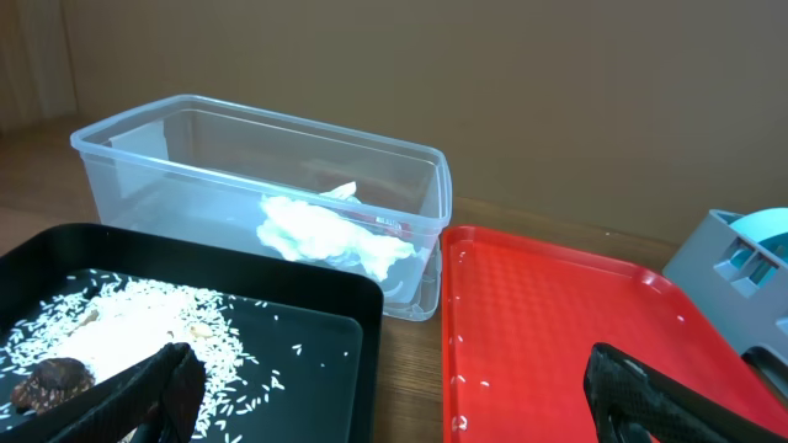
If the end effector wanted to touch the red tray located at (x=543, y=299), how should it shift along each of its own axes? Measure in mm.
In the end effector's own frame, reaching the red tray located at (x=543, y=299) takes a move of 160mm to the right, 191mm down and 278mm forward.
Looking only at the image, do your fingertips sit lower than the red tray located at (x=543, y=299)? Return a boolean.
True.
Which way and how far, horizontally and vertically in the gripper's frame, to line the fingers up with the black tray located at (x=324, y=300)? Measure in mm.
Move the gripper 60mm to the left and 137mm down.
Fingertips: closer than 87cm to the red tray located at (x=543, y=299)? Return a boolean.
true
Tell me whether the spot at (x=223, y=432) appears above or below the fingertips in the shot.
The spot at (x=223, y=432) appears below the fingertips in the shot.
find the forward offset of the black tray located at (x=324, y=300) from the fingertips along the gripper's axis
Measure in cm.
About 20.5cm.
